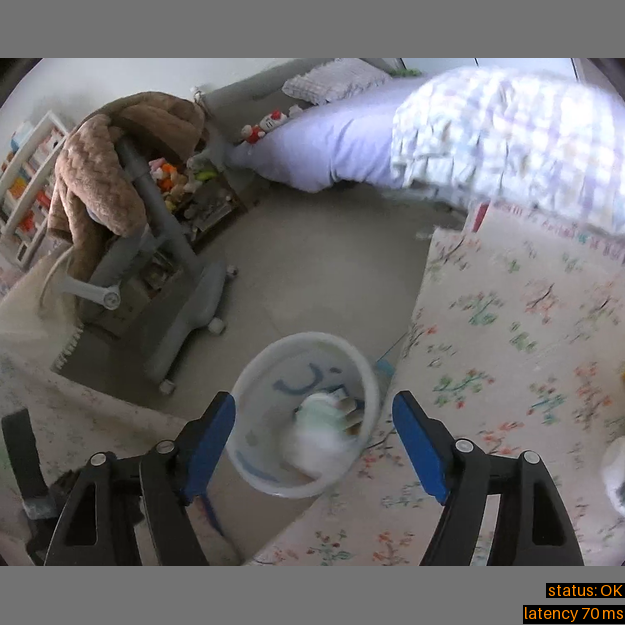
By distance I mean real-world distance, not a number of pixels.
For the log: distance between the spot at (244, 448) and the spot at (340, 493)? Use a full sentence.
The vector from the spot at (244, 448) to the spot at (340, 493) has a length of 5.6 in.
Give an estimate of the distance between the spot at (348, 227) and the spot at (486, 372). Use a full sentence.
The real-world distance between the spot at (348, 227) and the spot at (486, 372) is approximately 32.6 in.
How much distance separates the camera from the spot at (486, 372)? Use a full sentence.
The z-distance from the camera to the spot at (486, 372) is 6.9 in.
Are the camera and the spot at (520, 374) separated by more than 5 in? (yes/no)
yes
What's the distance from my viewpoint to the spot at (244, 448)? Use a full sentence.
The spot at (244, 448) has a depth from the camera of 10.5 in.
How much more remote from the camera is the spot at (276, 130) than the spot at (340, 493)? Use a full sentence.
The depth gap between the spot at (340, 493) and the farther spot at (276, 130) is 29.3 in.
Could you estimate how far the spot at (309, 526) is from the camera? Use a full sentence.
The picture puts the spot at (309, 526) at a depth of 6.5 in.
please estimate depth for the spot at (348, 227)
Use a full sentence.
The spot at (348, 227) has a depth from the camera of 36.2 in.
